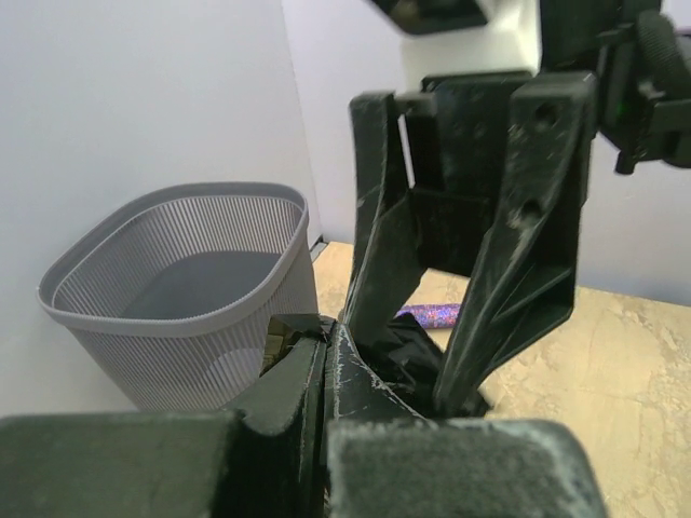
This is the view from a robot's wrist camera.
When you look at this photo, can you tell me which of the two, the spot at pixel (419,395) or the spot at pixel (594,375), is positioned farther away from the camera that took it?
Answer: the spot at pixel (594,375)
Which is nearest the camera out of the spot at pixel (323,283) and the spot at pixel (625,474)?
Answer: the spot at pixel (625,474)
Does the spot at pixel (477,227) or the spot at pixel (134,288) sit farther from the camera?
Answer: the spot at pixel (134,288)
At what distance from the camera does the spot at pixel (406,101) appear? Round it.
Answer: 19 cm
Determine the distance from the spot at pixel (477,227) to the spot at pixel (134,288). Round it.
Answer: 47 cm
